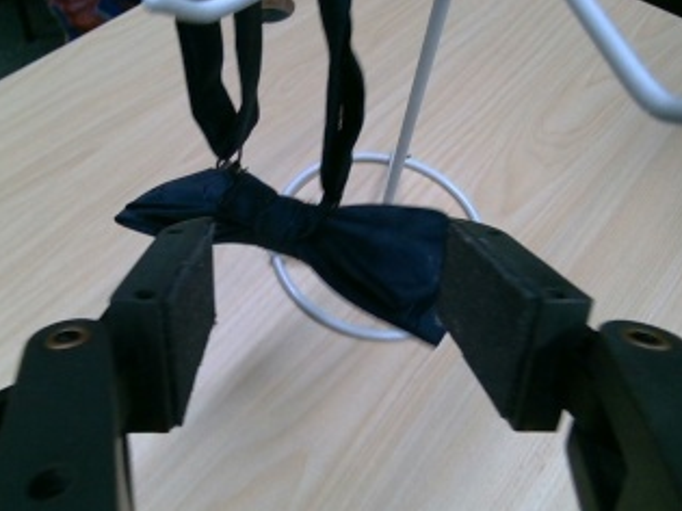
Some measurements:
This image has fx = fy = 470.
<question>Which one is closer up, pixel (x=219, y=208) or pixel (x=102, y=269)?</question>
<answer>pixel (x=219, y=208)</answer>
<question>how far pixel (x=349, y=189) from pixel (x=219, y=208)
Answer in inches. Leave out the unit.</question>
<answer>7.1</answer>
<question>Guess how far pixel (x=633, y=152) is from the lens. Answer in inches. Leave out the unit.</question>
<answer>14.4</answer>
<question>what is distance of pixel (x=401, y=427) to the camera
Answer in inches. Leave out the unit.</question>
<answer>9.8</answer>
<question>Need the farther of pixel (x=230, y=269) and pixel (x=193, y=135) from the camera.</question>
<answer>pixel (x=193, y=135)</answer>
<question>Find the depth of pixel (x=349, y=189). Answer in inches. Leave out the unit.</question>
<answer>12.7</answer>
